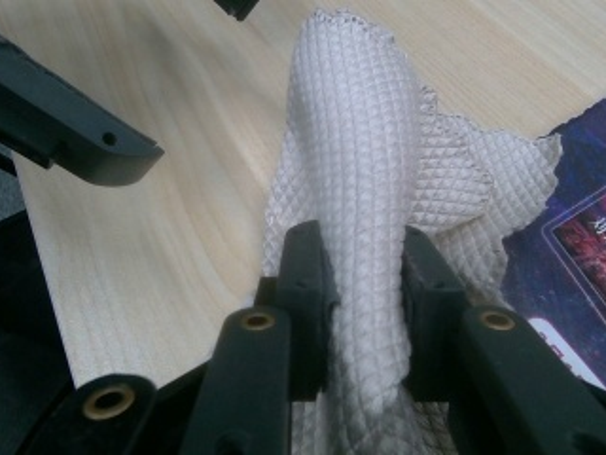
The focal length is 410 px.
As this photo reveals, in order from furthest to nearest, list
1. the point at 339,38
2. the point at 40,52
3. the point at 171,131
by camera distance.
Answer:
1. the point at 40,52
2. the point at 171,131
3. the point at 339,38

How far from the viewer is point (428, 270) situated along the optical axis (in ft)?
0.233

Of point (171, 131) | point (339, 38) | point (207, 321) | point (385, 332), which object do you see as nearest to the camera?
point (385, 332)

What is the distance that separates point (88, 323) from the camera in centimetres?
12.5

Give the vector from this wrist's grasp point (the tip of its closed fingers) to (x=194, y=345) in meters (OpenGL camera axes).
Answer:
(-0.043, -0.027, -0.006)

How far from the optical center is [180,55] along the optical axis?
174 mm

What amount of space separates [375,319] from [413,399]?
1.6 cm

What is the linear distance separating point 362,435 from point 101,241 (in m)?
0.109

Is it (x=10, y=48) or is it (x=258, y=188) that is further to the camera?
(x=258, y=188)

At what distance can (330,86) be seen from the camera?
87 millimetres

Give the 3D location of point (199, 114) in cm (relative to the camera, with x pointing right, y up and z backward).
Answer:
(-3.9, 4.3, -15.8)

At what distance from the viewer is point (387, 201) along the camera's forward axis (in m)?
0.080

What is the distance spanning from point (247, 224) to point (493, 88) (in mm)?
102

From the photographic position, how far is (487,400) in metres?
0.054

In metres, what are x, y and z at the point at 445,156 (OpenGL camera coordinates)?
(0.034, 0.017, -0.096)

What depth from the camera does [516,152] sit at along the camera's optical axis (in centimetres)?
10.3

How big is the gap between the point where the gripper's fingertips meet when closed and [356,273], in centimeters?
3.8

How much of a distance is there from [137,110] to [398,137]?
0.390 ft

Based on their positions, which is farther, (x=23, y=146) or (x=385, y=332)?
(x=23, y=146)

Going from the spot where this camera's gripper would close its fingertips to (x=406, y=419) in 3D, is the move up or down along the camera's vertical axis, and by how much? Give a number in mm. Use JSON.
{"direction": "down", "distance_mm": 25}

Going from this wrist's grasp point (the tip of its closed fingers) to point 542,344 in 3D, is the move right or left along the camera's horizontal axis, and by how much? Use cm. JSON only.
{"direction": "right", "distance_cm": 2.3}

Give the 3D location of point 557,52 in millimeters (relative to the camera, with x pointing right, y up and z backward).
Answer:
(97, 67, -153)

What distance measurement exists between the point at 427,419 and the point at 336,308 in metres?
0.027

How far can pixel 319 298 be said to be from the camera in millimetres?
68

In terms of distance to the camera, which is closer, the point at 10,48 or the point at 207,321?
the point at 10,48

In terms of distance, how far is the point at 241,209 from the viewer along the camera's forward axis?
0.450 feet
